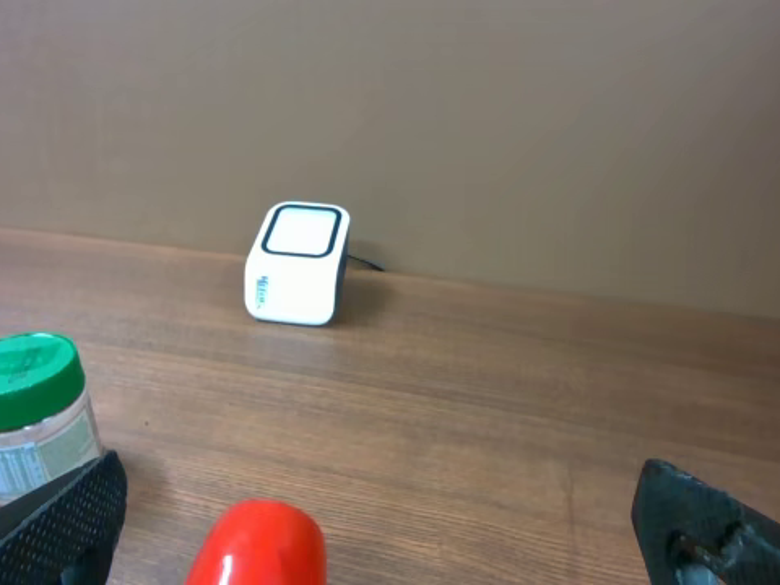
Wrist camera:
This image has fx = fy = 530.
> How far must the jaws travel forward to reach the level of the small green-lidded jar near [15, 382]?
approx. 15.5 centimetres
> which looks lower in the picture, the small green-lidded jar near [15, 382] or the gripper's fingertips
the gripper's fingertips
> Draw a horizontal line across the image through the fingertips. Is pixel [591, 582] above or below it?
below
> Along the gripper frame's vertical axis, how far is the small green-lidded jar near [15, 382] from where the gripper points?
down: 8.6 centimetres
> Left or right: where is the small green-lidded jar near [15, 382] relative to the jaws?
left
